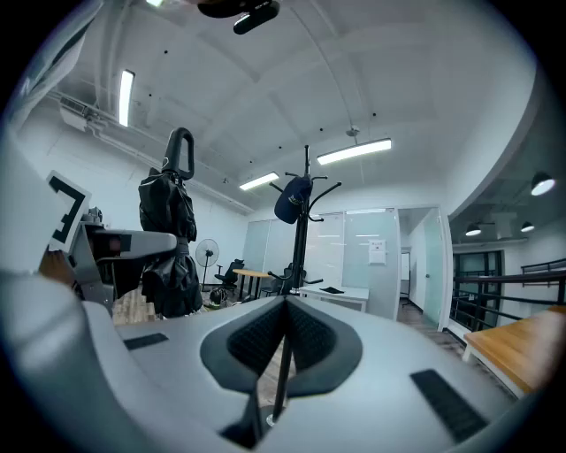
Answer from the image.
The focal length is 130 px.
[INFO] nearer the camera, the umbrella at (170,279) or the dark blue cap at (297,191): the umbrella
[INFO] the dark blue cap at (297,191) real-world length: 231 millimetres
